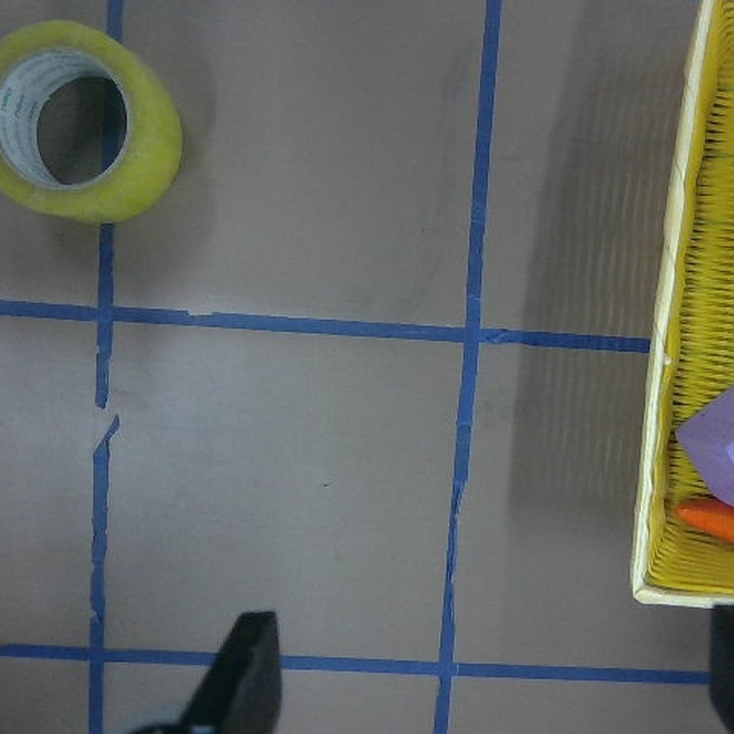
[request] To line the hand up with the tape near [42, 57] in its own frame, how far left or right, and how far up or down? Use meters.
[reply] Left 0.245 m, up 0.213 m.
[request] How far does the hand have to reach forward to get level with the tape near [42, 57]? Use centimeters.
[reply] 27.3 cm.
